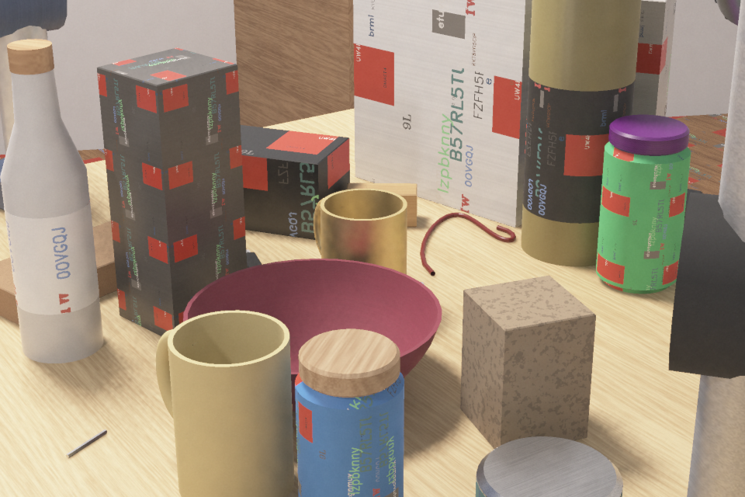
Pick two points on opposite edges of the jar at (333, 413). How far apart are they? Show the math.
Physical size ≈ 6.1 cm
Endpoints: (296, 413), (403, 413)
Apparent size = 403 - 296 = 107 px
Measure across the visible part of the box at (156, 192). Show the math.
Physical size ≈ 10.1 cm
Endpoints: (108, 197), (242, 185)
Apparent size = √((242 - 108)² + (197 - 185)²) = 135 px
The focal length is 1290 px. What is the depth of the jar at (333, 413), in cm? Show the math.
Distance from the camera = focal length · physical size / apparent size = 1290 · 6.1 / 107 = 73.5 cm
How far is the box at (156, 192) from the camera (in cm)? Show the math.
Distance from the camera = focal length · physical size / apparent size = 1290 · 10.1 / 135 = 96.5 cm
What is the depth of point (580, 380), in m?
0.83
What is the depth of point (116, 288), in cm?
105.6
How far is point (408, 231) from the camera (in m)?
1.17
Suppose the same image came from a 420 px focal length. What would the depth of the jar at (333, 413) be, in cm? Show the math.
Distance from the camera = focal length · physical size / apparent size = 420 · 6.1 / 107 = 23.9 cm
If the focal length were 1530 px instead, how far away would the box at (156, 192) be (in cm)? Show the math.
Distance from the camera = focal length · physical size / apparent size = 1530 · 10.1 / 135 = 114.5 cm
